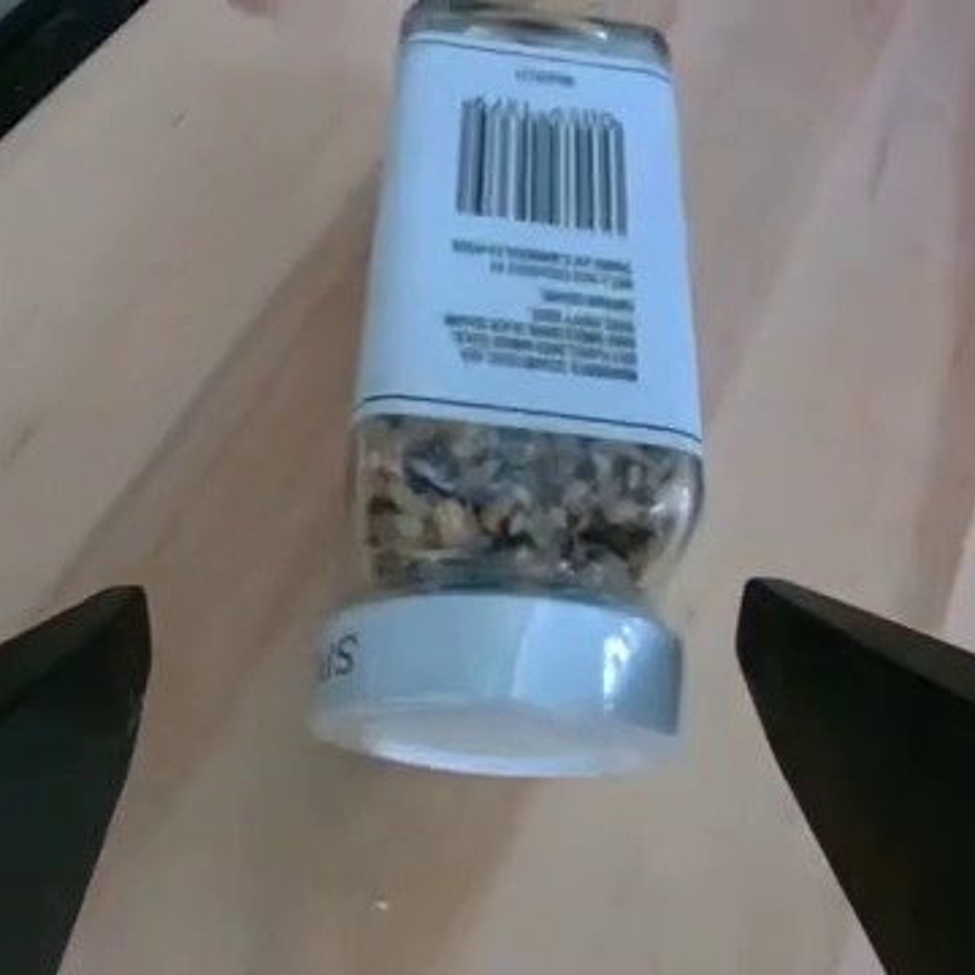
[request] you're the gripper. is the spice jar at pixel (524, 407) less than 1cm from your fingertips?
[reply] Nope
